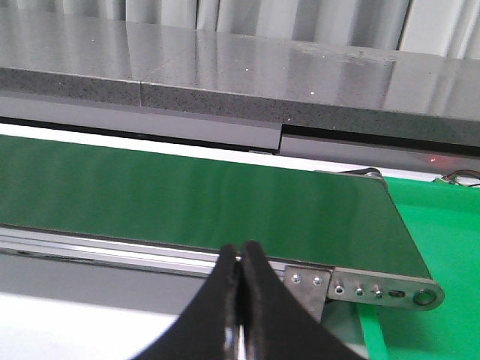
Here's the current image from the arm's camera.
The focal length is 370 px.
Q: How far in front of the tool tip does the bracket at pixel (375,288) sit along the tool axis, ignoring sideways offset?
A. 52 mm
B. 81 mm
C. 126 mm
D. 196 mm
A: C.
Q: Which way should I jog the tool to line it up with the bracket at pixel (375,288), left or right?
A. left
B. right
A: B.
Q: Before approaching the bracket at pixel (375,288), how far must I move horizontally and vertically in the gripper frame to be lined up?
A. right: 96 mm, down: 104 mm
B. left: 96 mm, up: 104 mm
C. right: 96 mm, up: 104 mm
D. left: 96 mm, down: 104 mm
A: A.
